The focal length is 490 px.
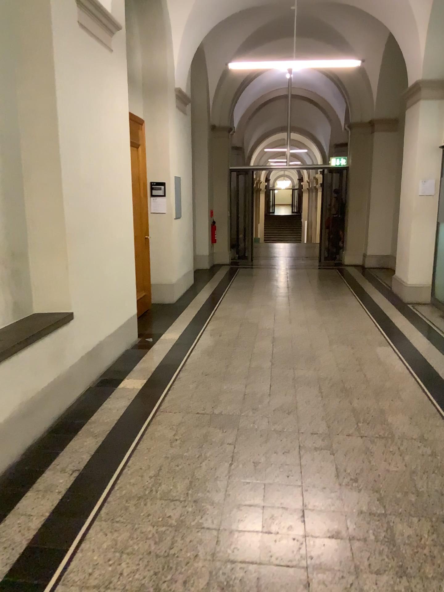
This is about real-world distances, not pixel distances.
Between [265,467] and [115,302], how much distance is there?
2441mm

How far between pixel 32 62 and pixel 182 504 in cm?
293

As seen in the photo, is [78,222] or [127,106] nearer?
[78,222]

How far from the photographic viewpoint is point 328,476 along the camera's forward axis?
2.74m

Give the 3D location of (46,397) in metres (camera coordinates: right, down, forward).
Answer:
(-1.18, 0.73, 3.31)

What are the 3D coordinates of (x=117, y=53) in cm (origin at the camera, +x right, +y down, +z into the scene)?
(-96, -219, 457)

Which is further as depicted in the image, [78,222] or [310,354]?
[310,354]

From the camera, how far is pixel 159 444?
3.10 metres

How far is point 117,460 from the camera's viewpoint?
2906mm

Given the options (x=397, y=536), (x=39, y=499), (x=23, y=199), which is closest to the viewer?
(x=397, y=536)

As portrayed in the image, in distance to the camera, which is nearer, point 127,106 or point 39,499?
point 39,499

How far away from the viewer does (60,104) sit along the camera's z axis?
11.3 feet

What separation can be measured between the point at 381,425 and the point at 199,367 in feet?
5.61

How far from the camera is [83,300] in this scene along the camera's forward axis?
12.9 ft

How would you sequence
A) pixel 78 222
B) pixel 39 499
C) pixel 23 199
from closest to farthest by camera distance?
pixel 39 499
pixel 23 199
pixel 78 222

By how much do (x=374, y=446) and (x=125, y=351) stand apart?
264 centimetres

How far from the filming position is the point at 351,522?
7.72 ft

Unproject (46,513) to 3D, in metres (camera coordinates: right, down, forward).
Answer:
(-0.86, 1.10, 2.42)

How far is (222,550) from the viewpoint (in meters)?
2.17

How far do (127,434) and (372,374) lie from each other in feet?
7.11

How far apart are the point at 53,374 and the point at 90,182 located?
5.22 ft

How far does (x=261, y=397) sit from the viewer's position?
379 centimetres

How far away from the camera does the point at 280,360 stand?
4609 mm
